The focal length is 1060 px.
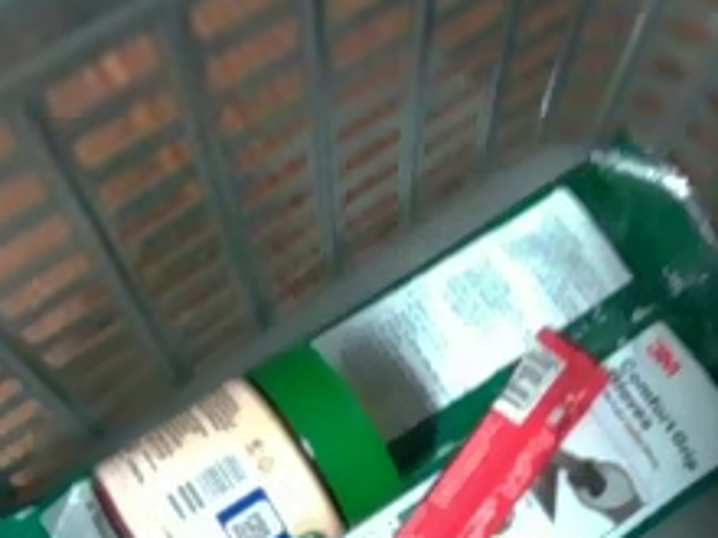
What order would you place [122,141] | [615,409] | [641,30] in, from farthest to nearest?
1. [615,409]
2. [641,30]
3. [122,141]

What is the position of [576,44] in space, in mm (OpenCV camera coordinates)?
(80, -82, 383)

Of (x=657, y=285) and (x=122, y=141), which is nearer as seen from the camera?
(x=122, y=141)

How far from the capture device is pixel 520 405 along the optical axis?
40.3 centimetres

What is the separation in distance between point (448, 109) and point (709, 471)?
0.585 feet

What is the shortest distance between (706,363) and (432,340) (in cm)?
11.3

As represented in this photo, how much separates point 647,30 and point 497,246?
0.105 meters

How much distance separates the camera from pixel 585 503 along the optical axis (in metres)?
0.399

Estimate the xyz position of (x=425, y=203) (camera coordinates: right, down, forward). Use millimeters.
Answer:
(27, -26, 422)

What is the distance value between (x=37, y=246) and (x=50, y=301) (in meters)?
0.032

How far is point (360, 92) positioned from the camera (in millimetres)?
316

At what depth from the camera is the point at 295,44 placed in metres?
0.272

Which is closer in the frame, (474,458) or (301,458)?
(301,458)

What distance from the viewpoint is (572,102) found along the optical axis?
419 millimetres

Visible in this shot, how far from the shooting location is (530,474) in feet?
1.302

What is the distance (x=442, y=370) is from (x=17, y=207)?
0.204 metres

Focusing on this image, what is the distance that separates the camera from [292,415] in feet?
1.135

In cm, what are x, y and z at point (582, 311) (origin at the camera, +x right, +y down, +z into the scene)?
(9.1, 1.7, 42.3)

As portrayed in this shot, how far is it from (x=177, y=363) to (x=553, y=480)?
0.147m

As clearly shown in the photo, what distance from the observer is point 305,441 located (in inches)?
13.51

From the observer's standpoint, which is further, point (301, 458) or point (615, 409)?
point (615, 409)

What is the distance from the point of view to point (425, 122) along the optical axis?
36.2cm

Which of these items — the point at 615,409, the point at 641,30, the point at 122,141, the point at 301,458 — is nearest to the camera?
the point at 122,141
